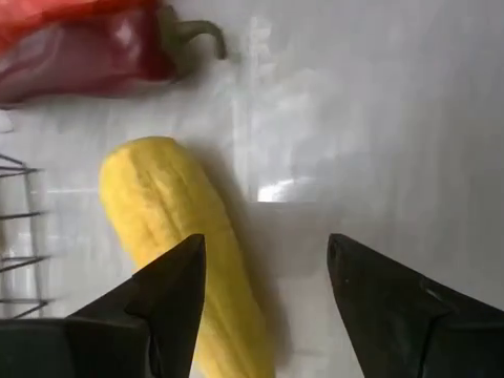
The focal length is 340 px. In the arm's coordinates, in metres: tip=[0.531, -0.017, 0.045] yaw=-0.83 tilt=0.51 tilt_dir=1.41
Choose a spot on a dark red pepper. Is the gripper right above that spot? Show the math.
Dark red pepper: at (85, 63)
Spot straight below the gripper: (290, 239)
Offset right in the picture ~ -0.075 m
Offset up in the picture ~ 0.072 m
Picture right, in the arm's axes = (cos(yaw), sin(yaw)) = (cos(-0.83), sin(-0.83)) = (0.675, -0.738)
Picture up, in the arm's axes = (-sin(yaw), cos(yaw)) = (0.738, 0.675)
Move = offset right * picture right + offset up * picture up = -0.075 * (0.675, -0.738) + 0.072 * (0.738, 0.675) = (0.003, 0.104) m
Target = tip + move = (0.531, -0.017) + (0.003, 0.104) = (0.534, 0.087) m
Distance to move = sqrt(0.003**2 + 0.104**2) = 0.104 m
Lined up (within 0.02 m)? 0.104 >= 0.02, so no
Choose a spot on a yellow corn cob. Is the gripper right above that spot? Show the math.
Yellow corn cob: at (175, 231)
Spot straight below the gripper: (290, 239)
Offset right in the picture ~ -0.038 m
Offset up in the picture ~ 0.005 m
Picture right, in the arm's axes = (cos(yaw), sin(yaw)) = (cos(-0.83), sin(-0.83)) = (0.675, -0.738)
Picture up, in the arm's axes = (-sin(yaw), cos(yaw)) = (0.738, 0.675)
Move = offset right * picture right + offset up * picture up = -0.038 * (0.675, -0.738) + 0.005 * (0.738, 0.675) = (-0.022, 0.031) m
Target = tip + move = (0.531, -0.017) + (-0.022, 0.031) = (0.509, 0.014) m
Distance to move = sqrt((-0.022)**2 + 0.031**2) = 0.038 m
Lined up (within 0.02 m)? 0.038 >= 0.02, so no
